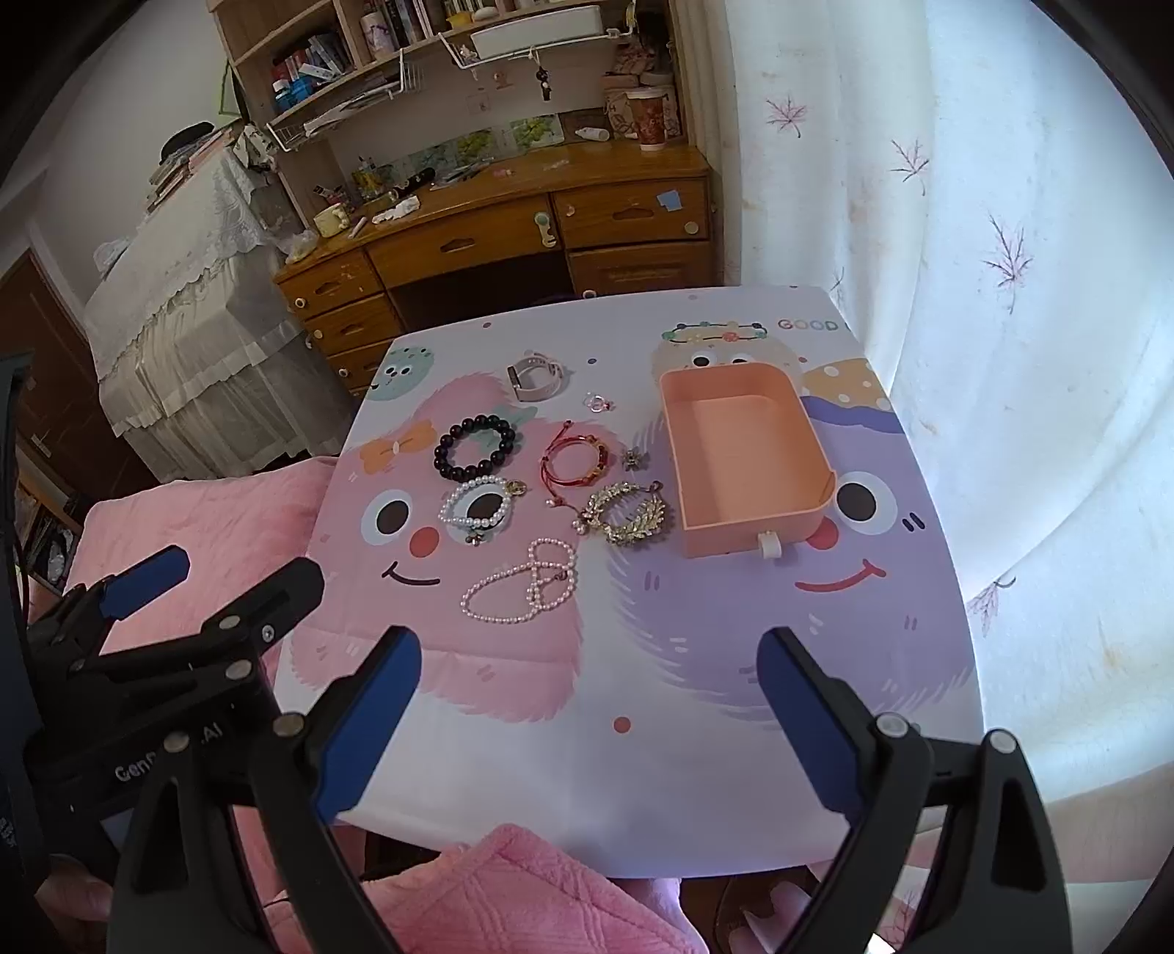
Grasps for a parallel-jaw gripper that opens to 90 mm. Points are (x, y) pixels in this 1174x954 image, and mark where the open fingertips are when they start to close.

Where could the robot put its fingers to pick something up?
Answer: [[784, 454], [827, 448]]

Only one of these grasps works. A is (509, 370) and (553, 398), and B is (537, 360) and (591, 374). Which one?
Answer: A

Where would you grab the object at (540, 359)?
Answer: [[506, 390], [569, 367]]

